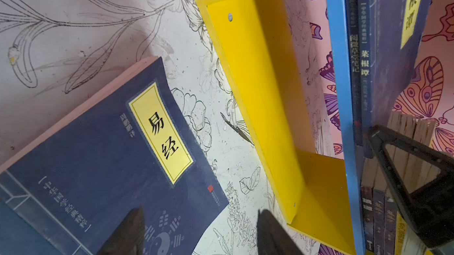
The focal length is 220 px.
the book seen at <119, 157> left/right of gripper: left
